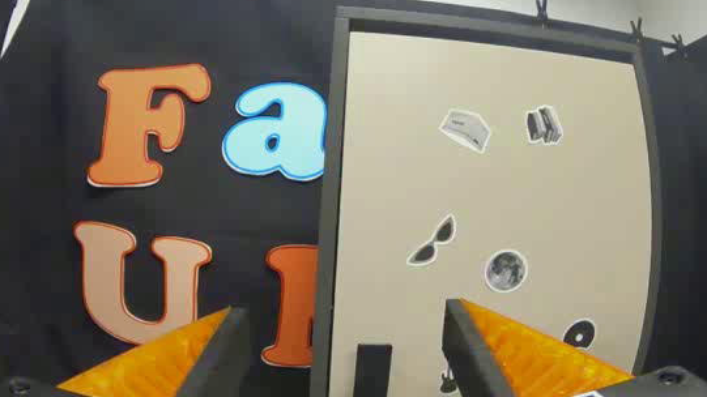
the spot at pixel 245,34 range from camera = 35.5 inches.
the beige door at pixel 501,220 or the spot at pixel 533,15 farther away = The spot at pixel 533,15.
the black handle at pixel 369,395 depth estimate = 14.0 inches.
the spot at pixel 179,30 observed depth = 34.9 inches.
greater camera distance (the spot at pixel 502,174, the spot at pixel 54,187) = The spot at pixel 54,187.
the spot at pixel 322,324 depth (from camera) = 15.2 inches.
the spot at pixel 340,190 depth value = 15.7 inches.
